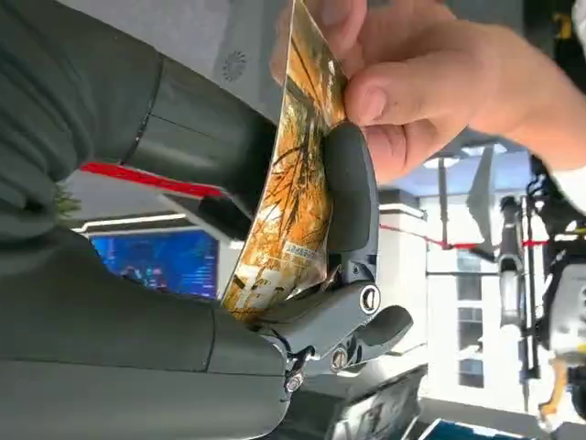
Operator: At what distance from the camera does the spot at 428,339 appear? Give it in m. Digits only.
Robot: 5.83
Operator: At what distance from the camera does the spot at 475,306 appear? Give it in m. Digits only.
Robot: 5.57
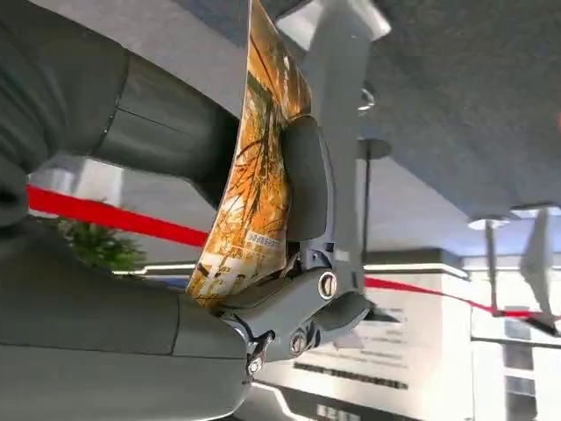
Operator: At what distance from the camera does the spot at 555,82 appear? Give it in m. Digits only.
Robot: 1.57
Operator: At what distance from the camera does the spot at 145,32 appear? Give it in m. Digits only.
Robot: 1.53
